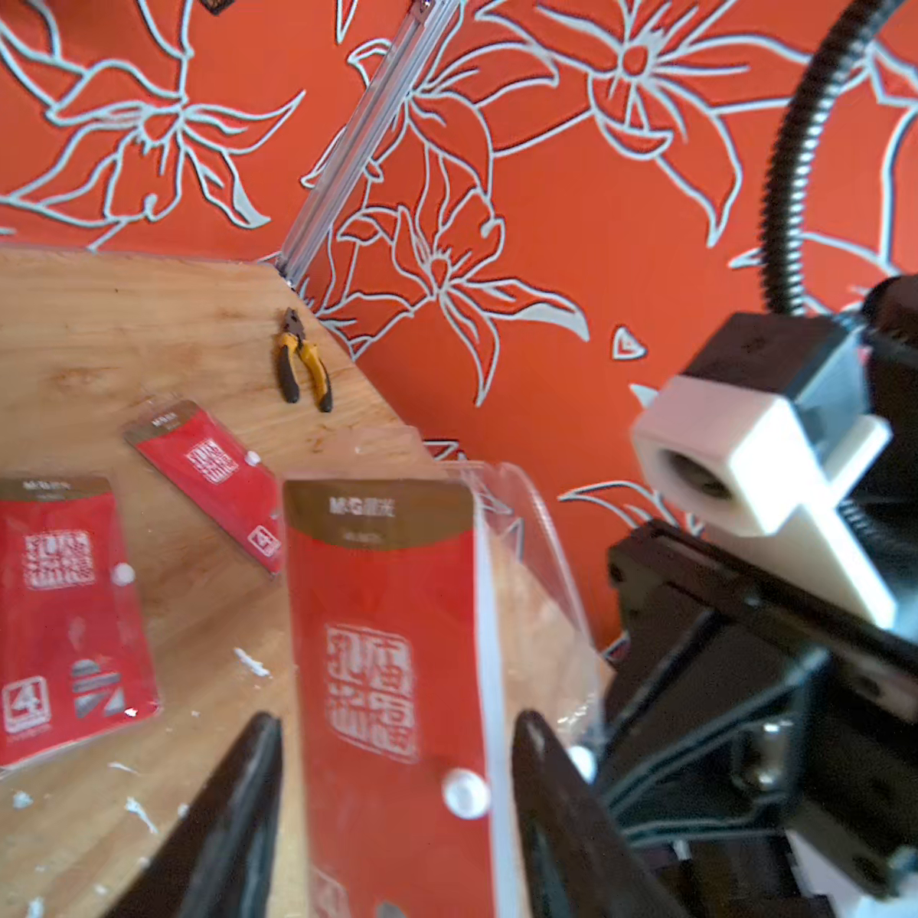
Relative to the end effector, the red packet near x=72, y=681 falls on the left.
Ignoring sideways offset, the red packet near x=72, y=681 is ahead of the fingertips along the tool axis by 5.3 in.
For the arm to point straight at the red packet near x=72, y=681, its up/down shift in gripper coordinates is 5.8 in down.
